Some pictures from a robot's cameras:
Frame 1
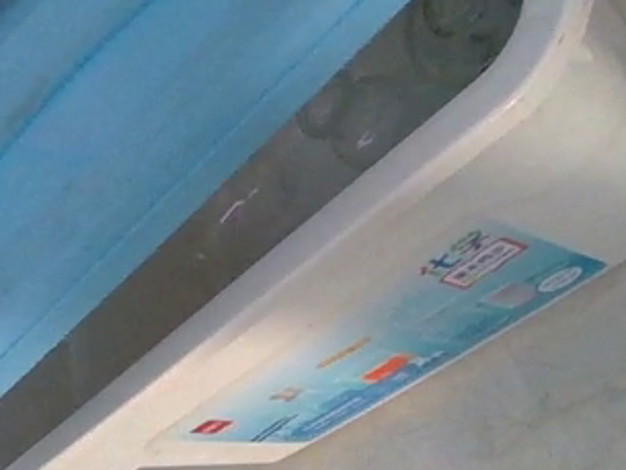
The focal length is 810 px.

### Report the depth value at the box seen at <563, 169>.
26 cm

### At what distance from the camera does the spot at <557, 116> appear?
23 cm

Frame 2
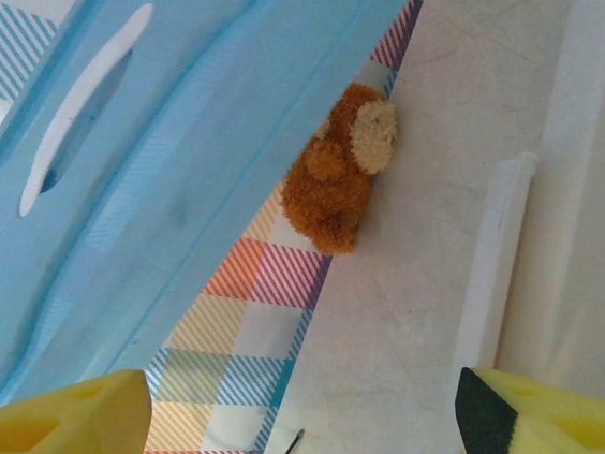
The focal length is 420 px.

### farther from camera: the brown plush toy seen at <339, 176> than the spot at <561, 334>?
Yes

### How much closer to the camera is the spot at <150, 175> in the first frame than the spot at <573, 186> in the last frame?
7 cm

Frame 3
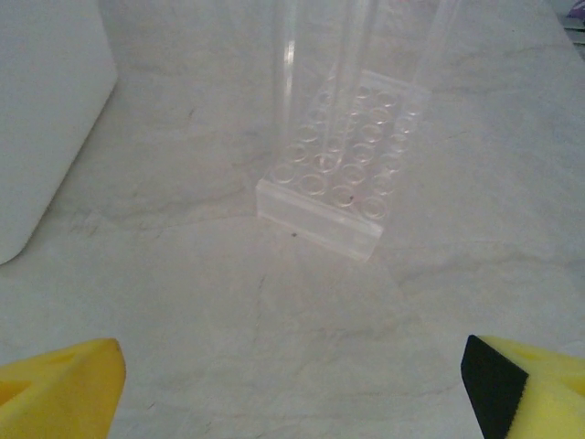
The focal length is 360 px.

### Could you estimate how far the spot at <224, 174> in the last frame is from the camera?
25 cm

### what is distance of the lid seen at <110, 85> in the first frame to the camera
22 cm

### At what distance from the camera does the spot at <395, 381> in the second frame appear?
39 cm

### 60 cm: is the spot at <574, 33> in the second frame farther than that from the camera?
No

